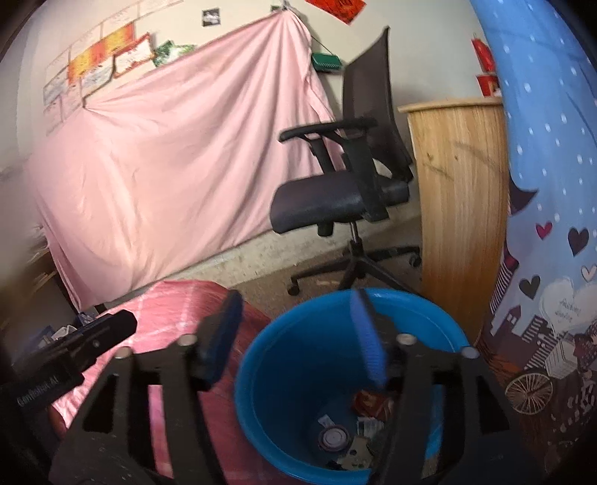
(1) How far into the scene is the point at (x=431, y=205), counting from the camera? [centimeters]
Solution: 54.2 centimeters
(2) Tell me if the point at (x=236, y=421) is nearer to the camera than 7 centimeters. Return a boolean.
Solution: false
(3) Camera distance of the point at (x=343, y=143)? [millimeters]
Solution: 469 millimeters
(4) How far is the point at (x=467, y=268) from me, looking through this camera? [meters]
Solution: 0.466 meters
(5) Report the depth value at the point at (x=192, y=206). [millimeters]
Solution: 1079 millimeters
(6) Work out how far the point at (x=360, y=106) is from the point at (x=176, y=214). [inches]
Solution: 39.1 inches
